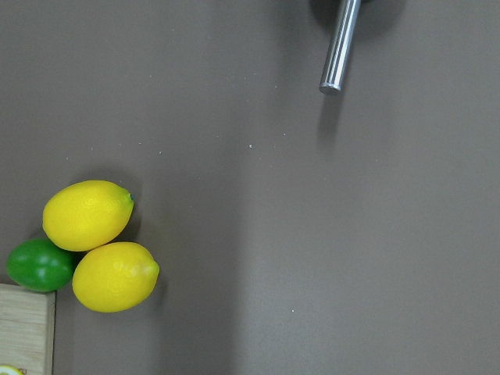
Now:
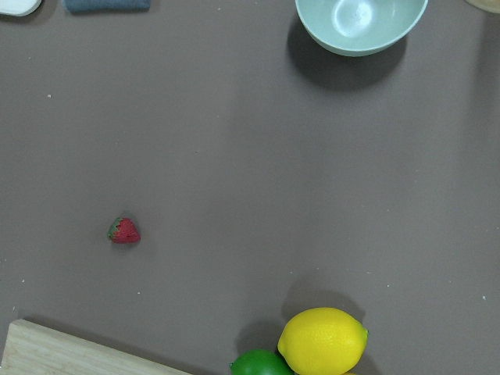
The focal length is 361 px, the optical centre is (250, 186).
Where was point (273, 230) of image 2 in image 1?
[46, 121]
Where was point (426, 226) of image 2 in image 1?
[187, 86]
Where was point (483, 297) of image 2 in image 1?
[250, 146]
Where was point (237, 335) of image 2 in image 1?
[28, 234]
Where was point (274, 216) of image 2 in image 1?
[44, 106]
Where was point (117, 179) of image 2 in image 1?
out of view
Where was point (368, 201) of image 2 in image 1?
[130, 72]
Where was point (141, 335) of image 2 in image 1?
out of view
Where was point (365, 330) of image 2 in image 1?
[128, 193]
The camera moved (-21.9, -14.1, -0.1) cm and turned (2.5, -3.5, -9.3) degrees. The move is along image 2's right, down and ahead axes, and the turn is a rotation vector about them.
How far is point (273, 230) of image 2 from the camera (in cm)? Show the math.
Match in image 1: (46, 121)
Lens distortion: small
Corrected for the turn = (46, 121) rotated by (-2.5, 3.5, 9.3) degrees = (87, 110)
Disparity in x = 87 - 273 = -186 px
Pixels from centre = 87 - 250 = -163 px
Depth = (focal length * move right - pixels from centre * move ahead) / disparity = (361 * (-21.9) - (-163) * (-0.1)) / (-186) = (-7905.9 - 16.3) / (-186) = -7922.2 / (-186) = 42.6 cm
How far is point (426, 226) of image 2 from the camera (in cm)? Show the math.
Match in image 1: (187, 86)
Lens distortion: small
Corrected for the turn = (187, 86) rotated by (-2.5, 3.5, 9.3) degrees = (225, 96)
Disparity in x = 225 - 426 = -201 px
Pixels from centre = 225 - 250 = -25 px
Depth = (focal length * move right - pixels from centre * move ahead) / disparity = (361 * (-21.9) - (-25) * (-0.1)) / (-201) = (-7905.9 - 2.5) / (-201) = -7908.4 / (-201) = 39.3 cm
